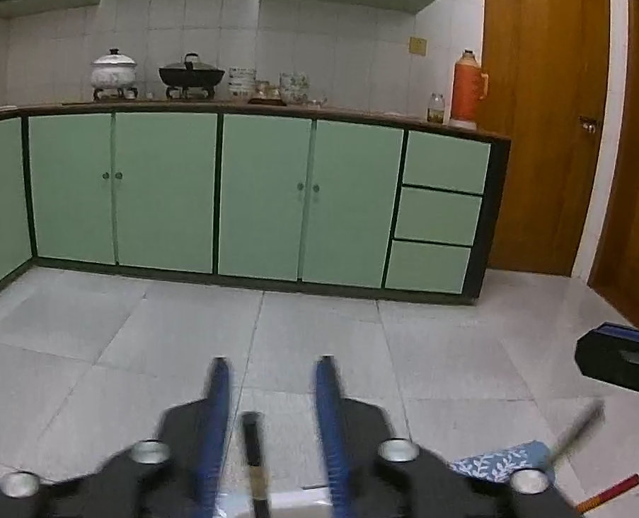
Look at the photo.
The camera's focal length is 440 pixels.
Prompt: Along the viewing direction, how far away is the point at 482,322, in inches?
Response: 72.1

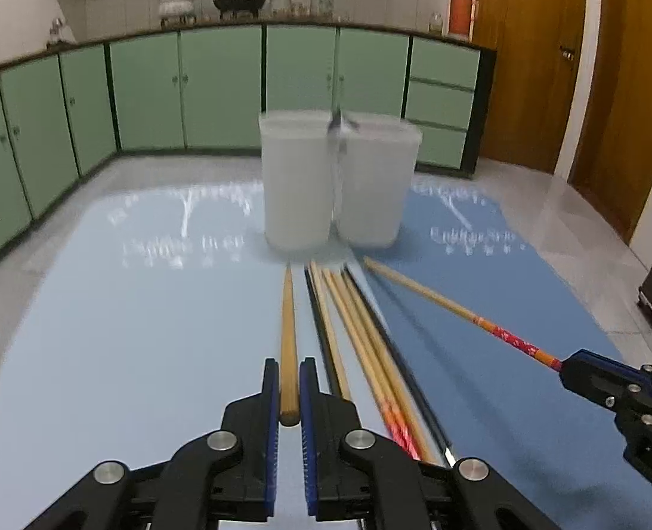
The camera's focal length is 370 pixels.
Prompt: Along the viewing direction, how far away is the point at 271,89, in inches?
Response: 68.8

